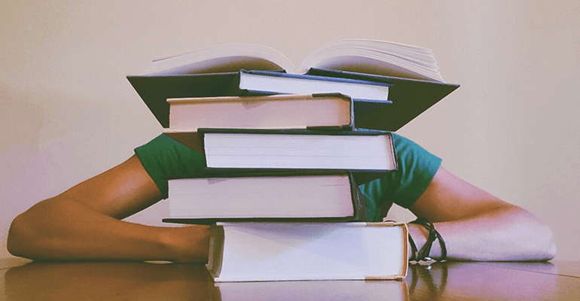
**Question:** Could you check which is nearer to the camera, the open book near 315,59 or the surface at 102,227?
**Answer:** the open book near 315,59

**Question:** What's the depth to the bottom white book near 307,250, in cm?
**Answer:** 48.6cm

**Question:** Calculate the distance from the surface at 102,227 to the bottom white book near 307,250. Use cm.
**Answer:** 30.8cm

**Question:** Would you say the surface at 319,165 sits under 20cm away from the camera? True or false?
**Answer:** false

